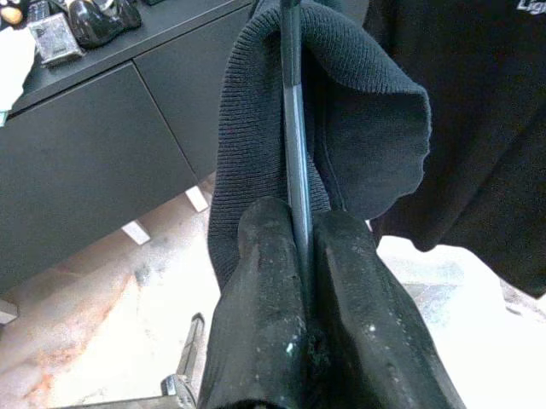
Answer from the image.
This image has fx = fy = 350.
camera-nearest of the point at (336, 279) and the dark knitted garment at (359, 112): point at (336, 279)
